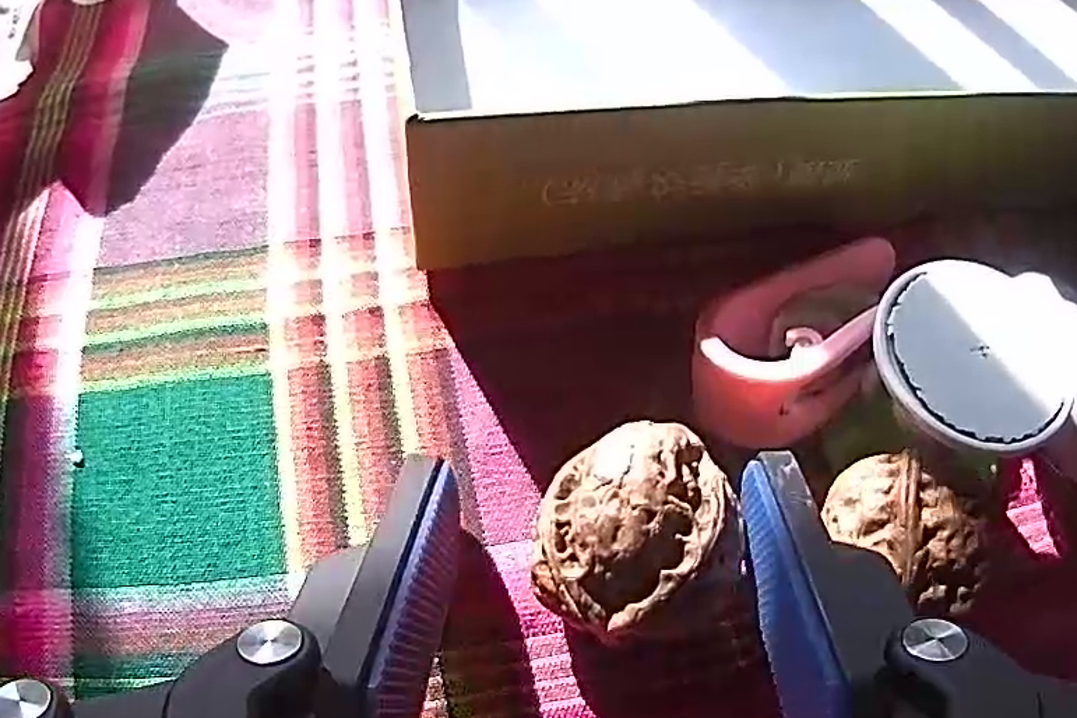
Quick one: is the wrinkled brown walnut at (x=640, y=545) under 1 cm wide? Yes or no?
no
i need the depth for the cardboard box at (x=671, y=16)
about 21.1 cm
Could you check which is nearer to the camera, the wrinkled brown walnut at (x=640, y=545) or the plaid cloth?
the wrinkled brown walnut
